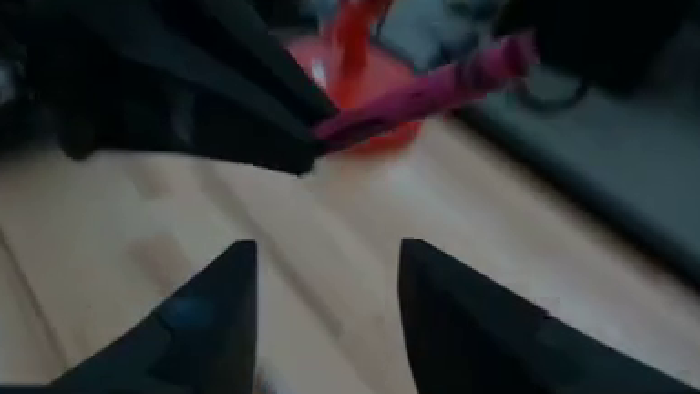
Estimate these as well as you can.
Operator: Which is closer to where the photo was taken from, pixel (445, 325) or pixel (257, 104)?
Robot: Pretty sure it's pixel (445, 325).
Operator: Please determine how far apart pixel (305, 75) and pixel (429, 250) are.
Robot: Just about 3.0 in.
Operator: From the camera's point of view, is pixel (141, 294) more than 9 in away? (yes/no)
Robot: yes
